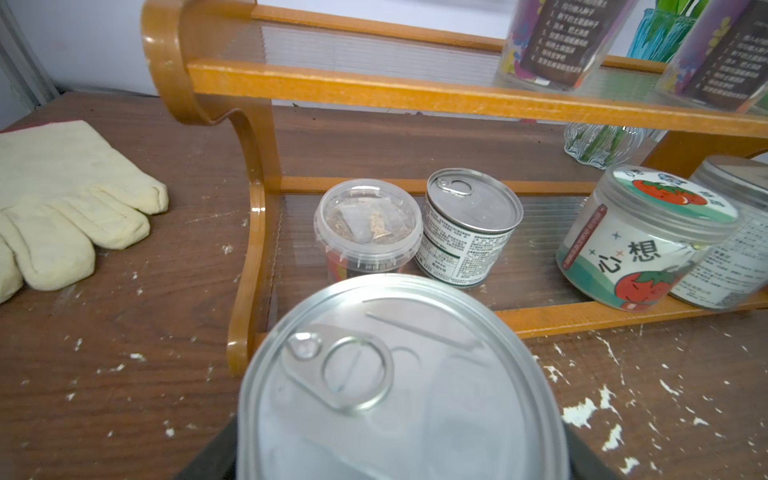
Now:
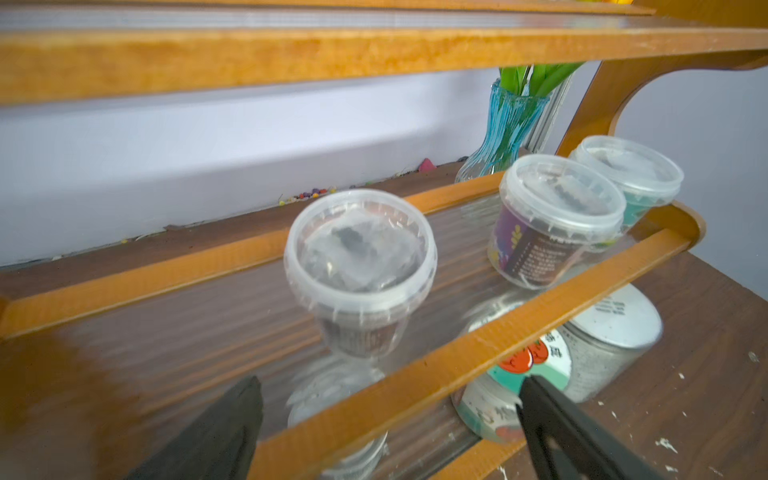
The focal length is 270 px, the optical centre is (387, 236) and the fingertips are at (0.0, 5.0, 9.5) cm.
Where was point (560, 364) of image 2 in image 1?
[723, 209]
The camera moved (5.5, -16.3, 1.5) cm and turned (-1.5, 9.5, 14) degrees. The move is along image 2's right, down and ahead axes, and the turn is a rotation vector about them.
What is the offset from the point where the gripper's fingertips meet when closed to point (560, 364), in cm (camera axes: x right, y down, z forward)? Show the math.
In image 1: (723, 209)
Lens distortion: small
Without the rotation = (723, 209) rotated by (1.5, -9.5, -14) degrees = (616, 143)
Parallax in y = 143 − 364 = -221 px
Pixels from centre = 143 − 236 = -93 px
Depth = (focal length × move down − pixels from centre × move ahead) / parallax = (270 × (-16.3) − (-93) × 1.5) / (-221) = (-4401 − (-139.5)) / (-221) = -4261.5 / (-221) = 19.3 cm
Right of the camera ≈ 12.4 cm
Down from the camera ≈ 8.6 cm
Offset = (right, down, depth) − fingertips = (12.4, 8.6, 19.3) − (0.0, 5.0, 9.5) = (12.4, 3.6, 9.8) cm
Between the fingers? no
